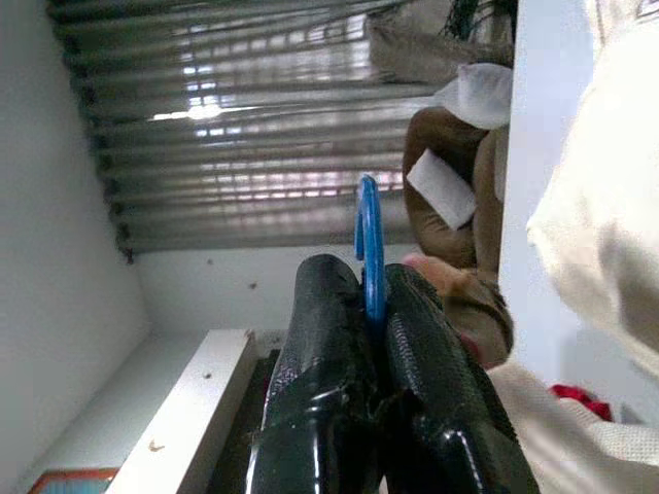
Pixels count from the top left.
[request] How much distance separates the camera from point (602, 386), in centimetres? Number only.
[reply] 33.2
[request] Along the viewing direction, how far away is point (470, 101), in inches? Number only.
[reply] 45.3
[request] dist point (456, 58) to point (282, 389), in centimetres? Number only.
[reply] 122.0
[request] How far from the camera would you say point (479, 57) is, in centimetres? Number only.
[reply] 108.5
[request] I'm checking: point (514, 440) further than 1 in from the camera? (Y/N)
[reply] Y.
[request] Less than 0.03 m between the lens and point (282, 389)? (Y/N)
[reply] N.
